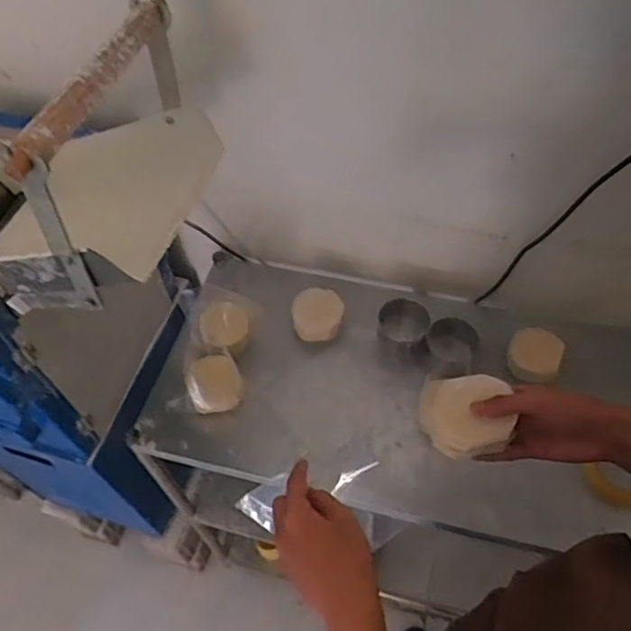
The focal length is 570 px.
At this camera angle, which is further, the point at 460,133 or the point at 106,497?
the point at 106,497

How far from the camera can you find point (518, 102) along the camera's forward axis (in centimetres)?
63.1

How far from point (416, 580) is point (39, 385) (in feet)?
2.904

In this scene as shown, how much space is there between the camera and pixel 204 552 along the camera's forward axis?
1416 millimetres

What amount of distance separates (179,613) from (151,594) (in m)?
0.085

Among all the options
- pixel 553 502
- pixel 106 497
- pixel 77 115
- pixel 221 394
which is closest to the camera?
pixel 77 115

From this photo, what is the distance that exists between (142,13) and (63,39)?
314 millimetres

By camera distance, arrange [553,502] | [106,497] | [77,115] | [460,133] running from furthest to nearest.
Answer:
[106,497]
[553,502]
[460,133]
[77,115]

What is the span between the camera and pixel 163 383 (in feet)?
2.998

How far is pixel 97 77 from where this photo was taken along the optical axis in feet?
1.633

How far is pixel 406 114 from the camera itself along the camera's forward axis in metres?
0.677

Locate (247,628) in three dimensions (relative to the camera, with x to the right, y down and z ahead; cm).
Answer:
(-16.8, 77.4, 140.9)

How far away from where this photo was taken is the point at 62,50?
0.812m

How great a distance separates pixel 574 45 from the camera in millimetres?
539

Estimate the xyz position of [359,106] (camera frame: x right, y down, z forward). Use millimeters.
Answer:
(52, -249, 682)

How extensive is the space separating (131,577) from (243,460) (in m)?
0.854

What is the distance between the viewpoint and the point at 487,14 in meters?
0.474

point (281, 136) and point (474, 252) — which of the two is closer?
point (281, 136)

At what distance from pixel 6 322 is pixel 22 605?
1.213m

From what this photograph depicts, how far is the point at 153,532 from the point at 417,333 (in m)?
0.760

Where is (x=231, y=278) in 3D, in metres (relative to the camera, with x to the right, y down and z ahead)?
(-0.151, -0.065, 1.020)

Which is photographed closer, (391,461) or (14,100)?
(391,461)

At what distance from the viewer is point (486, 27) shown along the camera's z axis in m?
0.497
